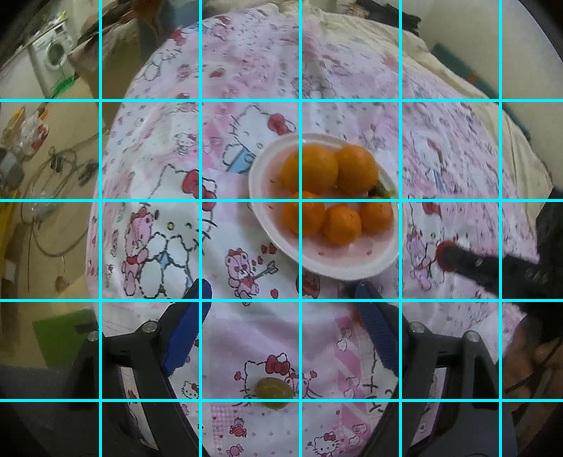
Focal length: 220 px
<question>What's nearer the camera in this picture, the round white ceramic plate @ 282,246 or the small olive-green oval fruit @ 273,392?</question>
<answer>the small olive-green oval fruit</answer>
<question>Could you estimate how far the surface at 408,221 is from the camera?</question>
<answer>0.258 m</answer>
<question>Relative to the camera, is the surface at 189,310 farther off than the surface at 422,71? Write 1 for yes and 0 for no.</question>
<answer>0</answer>
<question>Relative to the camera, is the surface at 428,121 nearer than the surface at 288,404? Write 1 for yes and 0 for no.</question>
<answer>0</answer>
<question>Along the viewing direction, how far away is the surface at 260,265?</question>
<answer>0.202 m</answer>
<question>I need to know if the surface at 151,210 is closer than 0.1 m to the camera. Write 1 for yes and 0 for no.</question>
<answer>0</answer>
